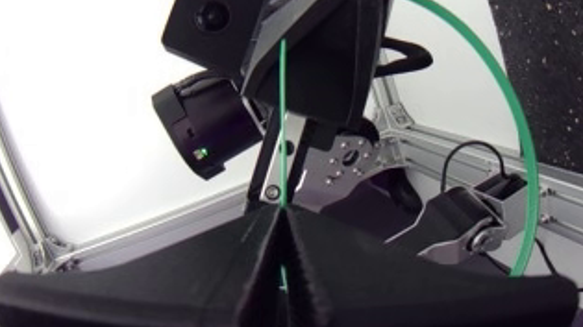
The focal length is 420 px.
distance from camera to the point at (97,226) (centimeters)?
76.3 centimetres.

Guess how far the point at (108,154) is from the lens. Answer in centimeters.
73.9 centimetres.

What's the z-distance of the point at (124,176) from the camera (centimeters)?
75.6 centimetres.

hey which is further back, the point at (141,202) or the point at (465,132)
The point at (141,202).

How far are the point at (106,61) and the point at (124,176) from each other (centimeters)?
21.8 centimetres.

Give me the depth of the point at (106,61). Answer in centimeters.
70.0 centimetres.

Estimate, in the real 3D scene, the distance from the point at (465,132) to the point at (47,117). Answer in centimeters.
73.9 centimetres.

